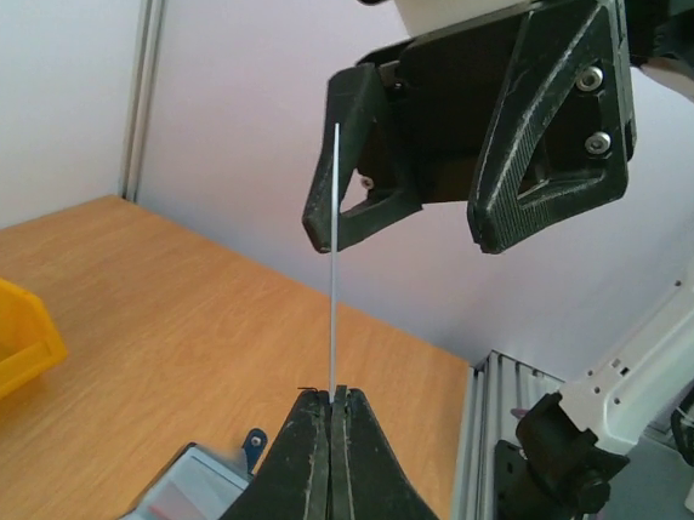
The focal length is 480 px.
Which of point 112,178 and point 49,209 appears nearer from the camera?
point 49,209

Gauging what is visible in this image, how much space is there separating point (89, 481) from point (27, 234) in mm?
430

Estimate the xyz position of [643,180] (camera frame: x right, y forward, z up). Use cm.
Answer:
(39.7, 64.6, 10.8)

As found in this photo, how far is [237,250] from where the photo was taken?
0.866 meters

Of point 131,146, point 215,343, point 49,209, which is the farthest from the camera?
point 131,146

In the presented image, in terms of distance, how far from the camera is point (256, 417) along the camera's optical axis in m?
0.527

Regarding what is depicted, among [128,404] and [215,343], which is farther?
[215,343]

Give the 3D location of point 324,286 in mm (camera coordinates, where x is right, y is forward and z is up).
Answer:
(-40, 839, -47)

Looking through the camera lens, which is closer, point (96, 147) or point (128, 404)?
point (128, 404)

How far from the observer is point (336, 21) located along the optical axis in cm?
68.2

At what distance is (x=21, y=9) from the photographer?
557 mm

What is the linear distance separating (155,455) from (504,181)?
1.459ft

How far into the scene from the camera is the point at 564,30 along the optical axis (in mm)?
135

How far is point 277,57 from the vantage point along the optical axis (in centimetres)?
72.6

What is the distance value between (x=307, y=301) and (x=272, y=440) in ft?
0.928

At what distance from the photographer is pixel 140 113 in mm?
810

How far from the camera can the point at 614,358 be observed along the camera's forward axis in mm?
440

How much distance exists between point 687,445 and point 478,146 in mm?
757

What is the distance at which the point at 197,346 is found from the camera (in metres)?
0.591

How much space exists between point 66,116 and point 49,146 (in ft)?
0.167

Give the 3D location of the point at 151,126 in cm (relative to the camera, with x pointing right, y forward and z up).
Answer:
(-35.3, 83.2, 24.0)

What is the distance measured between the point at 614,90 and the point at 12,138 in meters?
0.728

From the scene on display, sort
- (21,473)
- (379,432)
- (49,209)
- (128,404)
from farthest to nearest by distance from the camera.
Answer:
(49,209), (128,404), (21,473), (379,432)
